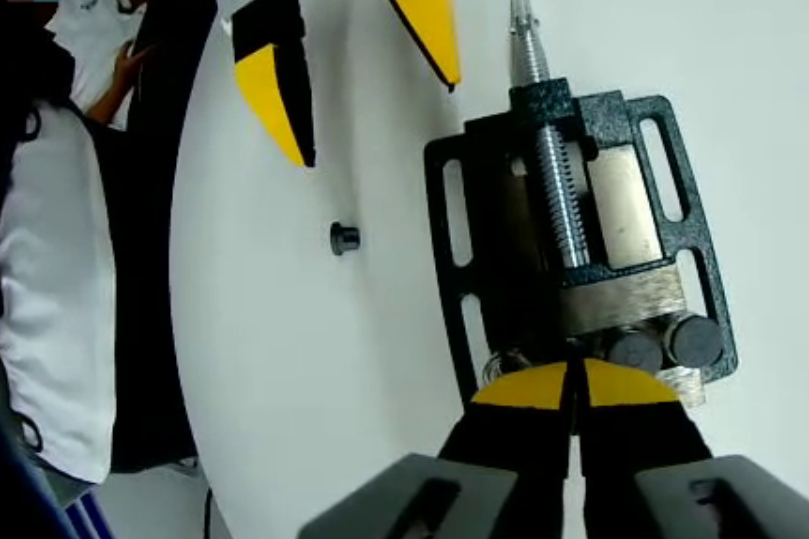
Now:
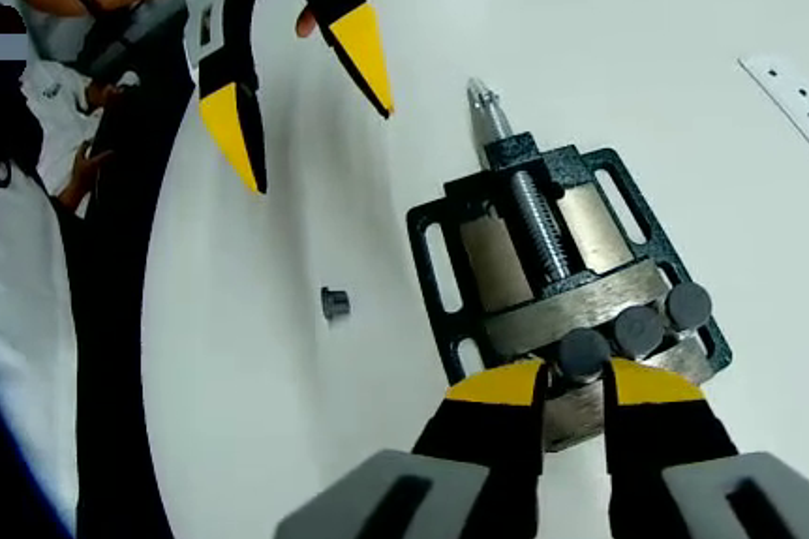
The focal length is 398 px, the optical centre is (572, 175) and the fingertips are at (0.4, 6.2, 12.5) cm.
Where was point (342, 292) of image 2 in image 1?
[353, 229]
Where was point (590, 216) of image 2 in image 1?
[621, 188]
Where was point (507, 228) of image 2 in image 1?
[526, 190]
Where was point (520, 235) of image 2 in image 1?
[539, 203]
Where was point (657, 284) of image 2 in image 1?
[675, 290]
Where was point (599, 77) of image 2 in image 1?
[668, 2]
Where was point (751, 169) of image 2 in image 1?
out of view
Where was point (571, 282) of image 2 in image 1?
[583, 275]
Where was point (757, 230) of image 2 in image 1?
[807, 225]
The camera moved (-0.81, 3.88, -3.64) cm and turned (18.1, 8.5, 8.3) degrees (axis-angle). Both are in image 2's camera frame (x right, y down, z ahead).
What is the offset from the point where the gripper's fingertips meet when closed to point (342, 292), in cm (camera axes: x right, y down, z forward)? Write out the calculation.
In image 1: (353, 229)
Lens distortion: large, but it mostly cancels out here
With the camera's turn undone = (353, 229) rotated by (-18.1, -8.5, -8.3) degrees = (257, 427)
Disparity in y = 427 − 292 = 135 px
Pixels from centre = 427 − 175 = 252 px
Depth = (focal length × move down − pixels from centre × move ahead) / disparity = (398 × 3.88 − 252 × (-3.64)) / 135 = (1544.24 − (-917.28)) / 135 = 2461.52 / 135 = 18.2 cm
Right of the camera ≈ -12.4 cm
Down from the camera ≈ 6.3 cm
Offset = (right, down, depth) − fingertips = (-12.4, 6.3, 18.2) − (0.4, 6.2, 12.5) = (-12.8, 0.1, 5.7) cm
Between the fingers? no
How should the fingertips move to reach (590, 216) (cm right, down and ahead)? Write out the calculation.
In image 1: (621, 188)
Lens distortion: small
With the camera's turn undone = (621, 188) rotated by (-18.1, -8.5, -8.3) degrees = (574, 315)
Disparity in y = 315 − 216 = 99 px
Pixels from centre = 315 − 175 = 140 px
Depth = (focal length × move down − pixels from centre × move ahead) / disparity = (398 × 3.88 − 140 × (-3.64)) / 99 = (1544.24 − (-509.6)) / 99 = 2053.84 / 99 = 20.7 cm
Right of the camera = (x − centre x) × depth / focal length = (590 − 572) × 20.7 / 398 = 0.9 cm
Down from the camera = (y − centre y) × depth / focal length = (216 − 175) × 20.7 / 398 = 2.1 cm
Offset = (right, down, depth) − fingertips = (0.9, 2.1, 20.7) − (0.4, 6.2, 12.5) = (0.5, -4.1, 8.2) cm
Between the fingers? no
